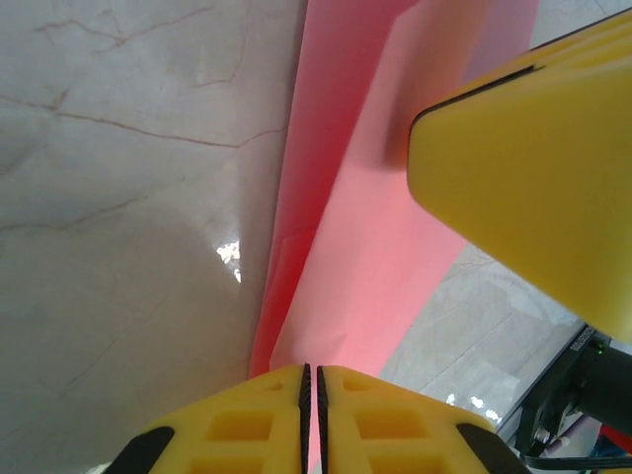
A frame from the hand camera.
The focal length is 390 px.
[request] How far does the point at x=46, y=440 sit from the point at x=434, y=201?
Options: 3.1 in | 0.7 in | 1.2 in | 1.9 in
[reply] 3.1 in
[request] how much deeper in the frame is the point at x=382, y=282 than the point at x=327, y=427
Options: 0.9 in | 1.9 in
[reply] 1.9 in
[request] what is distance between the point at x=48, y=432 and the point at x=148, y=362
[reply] 0.8 in
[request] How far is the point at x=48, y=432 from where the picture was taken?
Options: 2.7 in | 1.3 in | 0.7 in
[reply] 2.7 in
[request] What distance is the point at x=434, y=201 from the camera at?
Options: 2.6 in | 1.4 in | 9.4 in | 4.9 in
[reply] 2.6 in
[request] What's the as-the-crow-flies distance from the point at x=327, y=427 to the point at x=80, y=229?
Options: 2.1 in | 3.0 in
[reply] 2.1 in
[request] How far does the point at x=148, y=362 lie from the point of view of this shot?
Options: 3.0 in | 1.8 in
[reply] 3.0 in
